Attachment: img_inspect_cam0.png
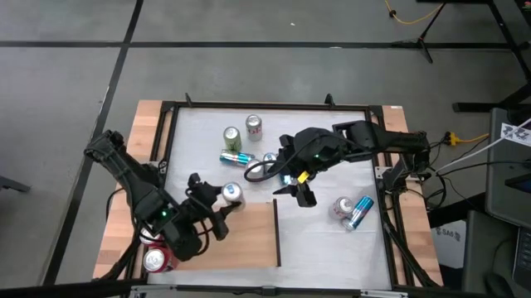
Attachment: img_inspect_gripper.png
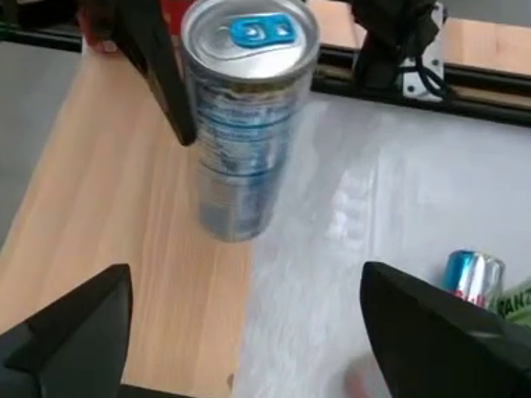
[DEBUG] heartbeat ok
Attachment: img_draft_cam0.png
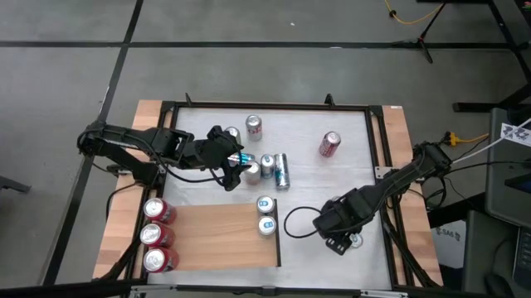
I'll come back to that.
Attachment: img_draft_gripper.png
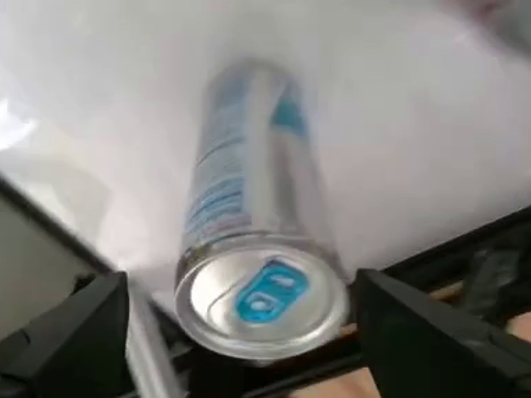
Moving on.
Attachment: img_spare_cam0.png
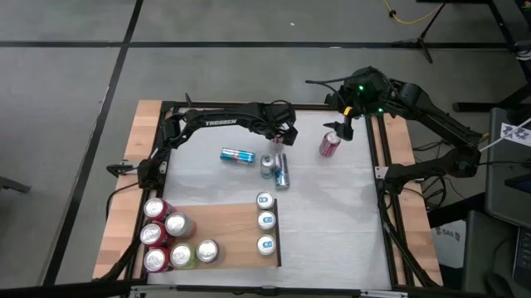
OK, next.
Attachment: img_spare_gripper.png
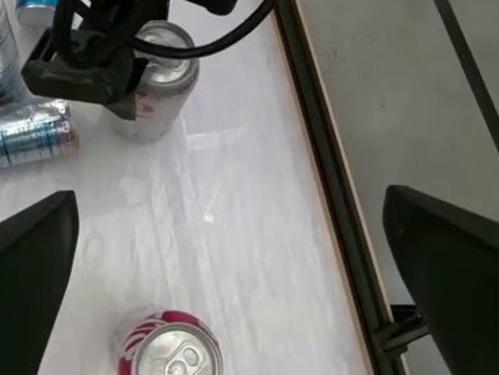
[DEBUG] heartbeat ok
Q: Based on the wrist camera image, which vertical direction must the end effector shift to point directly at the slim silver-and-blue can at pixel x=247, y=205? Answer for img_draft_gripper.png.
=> up
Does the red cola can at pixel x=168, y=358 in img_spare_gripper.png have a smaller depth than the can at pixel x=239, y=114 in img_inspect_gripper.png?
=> no
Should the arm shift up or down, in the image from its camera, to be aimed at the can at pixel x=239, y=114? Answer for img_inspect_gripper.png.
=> up
